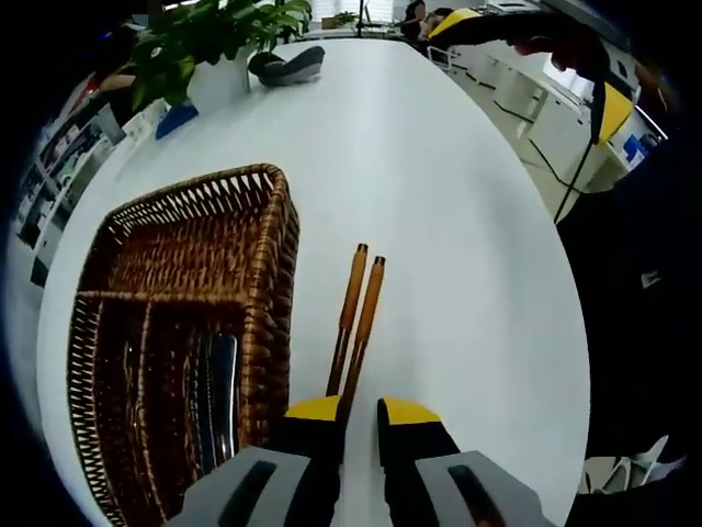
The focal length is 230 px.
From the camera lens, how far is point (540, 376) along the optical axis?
0.137 meters

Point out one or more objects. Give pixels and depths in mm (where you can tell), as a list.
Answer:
- potted plant (208,44)
- wicker basket (280,236): 134 mm

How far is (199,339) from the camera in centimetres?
13.4

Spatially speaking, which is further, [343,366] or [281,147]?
[281,147]

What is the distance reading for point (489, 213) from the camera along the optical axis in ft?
0.645

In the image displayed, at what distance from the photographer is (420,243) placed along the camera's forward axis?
178 mm

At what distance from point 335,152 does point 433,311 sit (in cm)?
19.0

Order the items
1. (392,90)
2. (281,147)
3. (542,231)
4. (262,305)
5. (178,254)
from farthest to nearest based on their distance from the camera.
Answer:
(392,90)
(281,147)
(542,231)
(178,254)
(262,305)

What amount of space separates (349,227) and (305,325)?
83mm

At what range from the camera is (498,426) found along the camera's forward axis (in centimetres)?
12.3

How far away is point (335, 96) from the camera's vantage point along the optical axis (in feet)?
0.955

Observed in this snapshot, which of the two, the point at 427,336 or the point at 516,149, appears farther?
the point at 516,149

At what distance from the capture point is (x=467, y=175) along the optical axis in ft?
0.712

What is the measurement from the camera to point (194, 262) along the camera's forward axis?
16.1 cm

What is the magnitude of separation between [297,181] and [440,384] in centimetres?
21.0

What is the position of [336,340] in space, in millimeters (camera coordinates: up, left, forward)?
(-38, 18, 147)

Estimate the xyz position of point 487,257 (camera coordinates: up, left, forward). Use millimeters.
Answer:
(21, -105, 176)

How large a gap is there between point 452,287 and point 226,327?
166 millimetres
